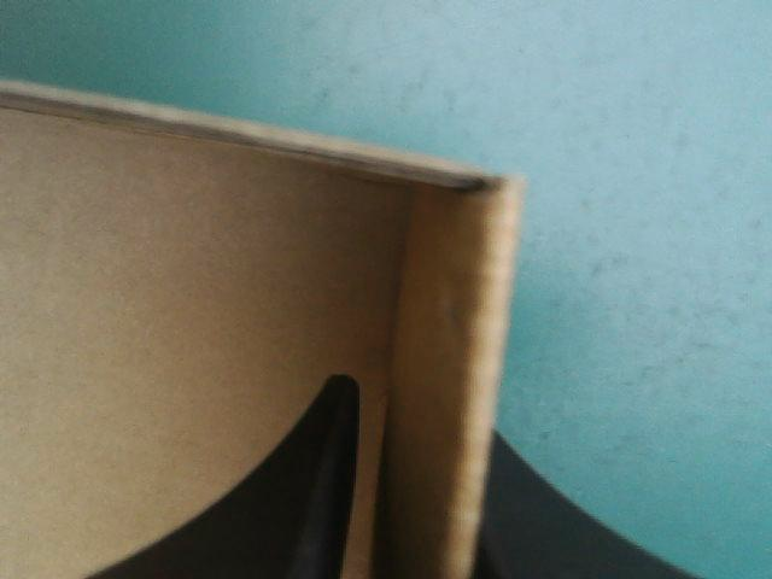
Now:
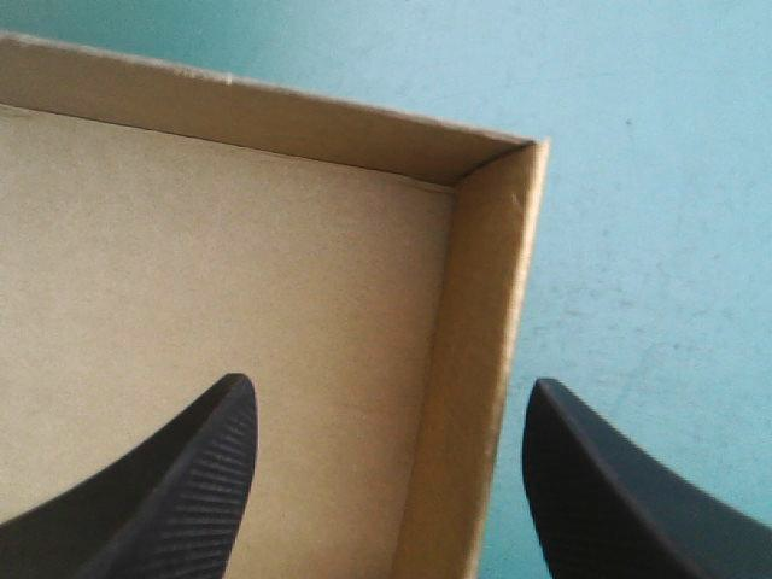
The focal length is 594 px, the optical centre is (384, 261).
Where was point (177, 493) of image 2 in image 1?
on the gripper
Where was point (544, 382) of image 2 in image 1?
on the gripper
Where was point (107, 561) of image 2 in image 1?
on the gripper
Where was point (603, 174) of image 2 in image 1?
out of view
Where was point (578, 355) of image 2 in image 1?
[740, 415]
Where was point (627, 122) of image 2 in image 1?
out of view
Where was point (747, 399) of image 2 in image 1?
out of view
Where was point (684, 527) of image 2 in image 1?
on the gripper
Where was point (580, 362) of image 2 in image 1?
[743, 425]
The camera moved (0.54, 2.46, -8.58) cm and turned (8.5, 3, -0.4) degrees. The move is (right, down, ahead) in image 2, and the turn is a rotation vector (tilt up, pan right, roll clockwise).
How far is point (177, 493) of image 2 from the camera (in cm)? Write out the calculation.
Match in image 1: it moves with the camera, so can't triangulate
Depth by eye ≈ 8.0 cm
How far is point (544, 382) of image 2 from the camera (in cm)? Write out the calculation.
Match in image 1: it moves with the camera, so can't triangulate
Depth by eye ≈ 11.6 cm
